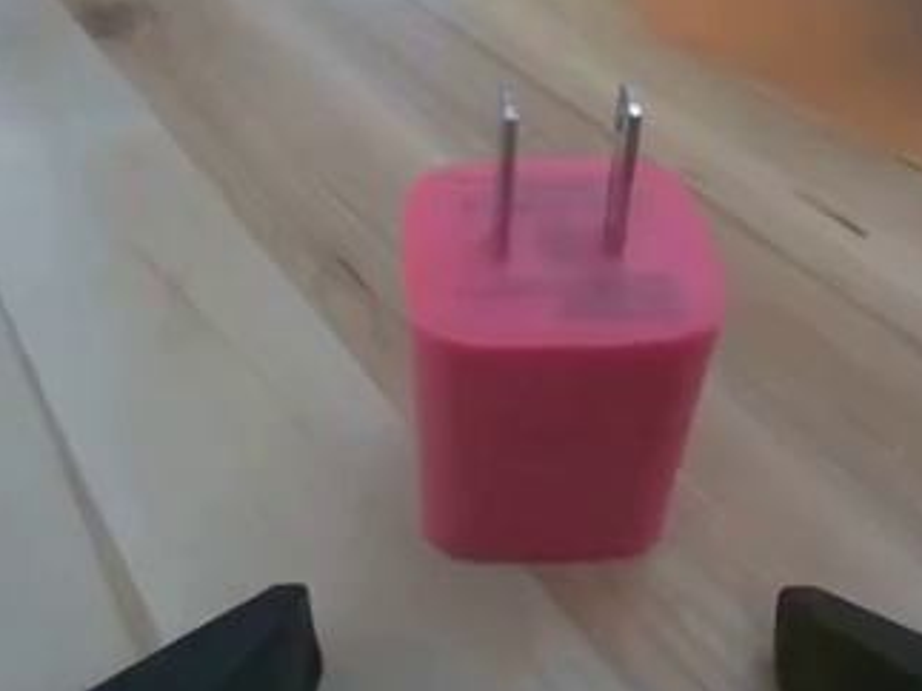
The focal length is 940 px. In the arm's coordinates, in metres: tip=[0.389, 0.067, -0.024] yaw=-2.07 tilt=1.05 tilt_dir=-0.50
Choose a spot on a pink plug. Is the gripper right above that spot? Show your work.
Pink plug: at (558, 358)
Going straight down, the gripper lands at: (546, 625)
Gap right in the image ~ -0.002 m
Gap up in the image ~ 0.009 m
Image right, in the arm's axes = (cos(yaw), sin(yaw)) = (cos(-2.07), sin(-2.07)) = (-0.479, -0.878)
Image up, in the arm's axes = (-sin(yaw), cos(yaw)) = (0.878, -0.479)
Move = gap right * image right + gap up * image up = -0.002 * (-0.479, -0.878) + 0.009 * (0.878, -0.479) = (0.009, -0.003) m
Target = tip + move = (0.389, 0.067) + (0.009, -0.003) = (0.398, 0.064) m
Distance to move = sqrt(0.009**2 + (-0.003)**2) = 0.009 m
Lined up (within 0.02 m)? 0.009 < 0.02, so yes
